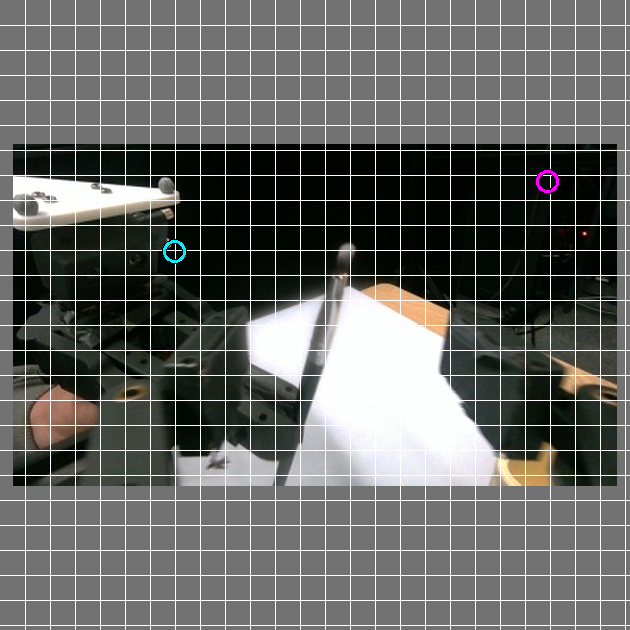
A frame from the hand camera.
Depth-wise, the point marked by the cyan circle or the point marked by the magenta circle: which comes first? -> point marked by the cyan circle
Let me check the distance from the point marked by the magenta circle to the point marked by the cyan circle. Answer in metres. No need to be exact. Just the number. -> 1.43
